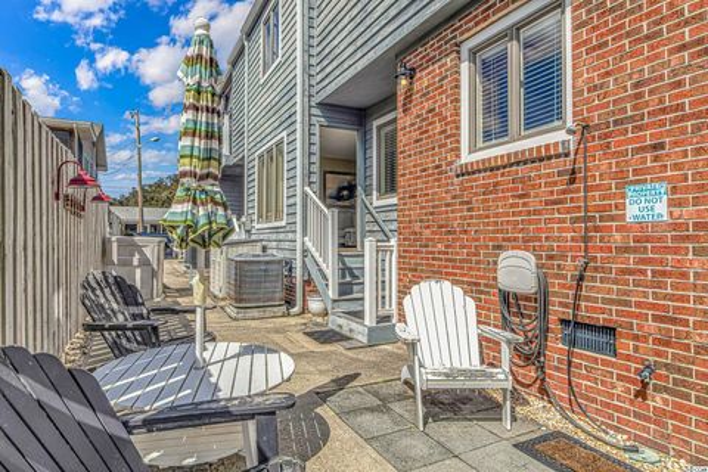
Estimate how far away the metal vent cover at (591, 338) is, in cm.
293.8
